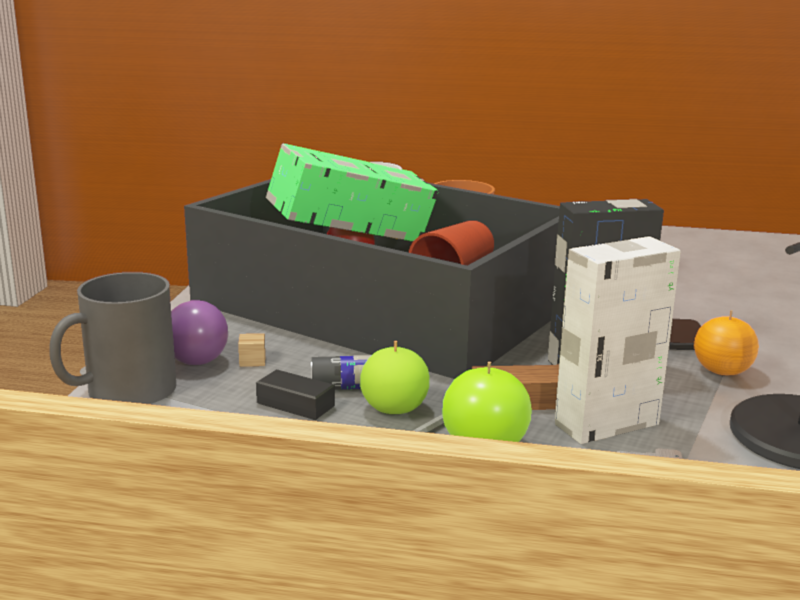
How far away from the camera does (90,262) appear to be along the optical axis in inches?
149.54

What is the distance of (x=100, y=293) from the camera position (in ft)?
3.181

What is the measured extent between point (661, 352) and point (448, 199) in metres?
0.430

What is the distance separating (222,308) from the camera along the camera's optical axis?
1.167 metres

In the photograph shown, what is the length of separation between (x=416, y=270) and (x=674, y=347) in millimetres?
308

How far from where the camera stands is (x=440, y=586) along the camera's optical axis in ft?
1.642

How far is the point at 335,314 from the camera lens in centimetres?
107.2

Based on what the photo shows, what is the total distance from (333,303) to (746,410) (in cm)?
43.1

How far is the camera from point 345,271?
104.7 centimetres

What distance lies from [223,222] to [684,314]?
1.811 ft

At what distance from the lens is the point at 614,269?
2.745 feet

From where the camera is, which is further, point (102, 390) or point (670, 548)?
point (102, 390)

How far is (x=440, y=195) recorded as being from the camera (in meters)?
1.253

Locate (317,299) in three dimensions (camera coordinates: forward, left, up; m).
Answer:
(1.080, 0.090, 0.001)

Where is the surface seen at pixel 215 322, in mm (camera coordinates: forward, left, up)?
(1005, 186, -23)

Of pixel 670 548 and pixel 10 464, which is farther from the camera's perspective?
pixel 10 464

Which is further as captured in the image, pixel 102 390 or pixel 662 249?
pixel 102 390

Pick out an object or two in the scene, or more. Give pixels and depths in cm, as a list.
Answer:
- mug (122,338): 91.5 cm
- ball (198,332): 99.3 cm
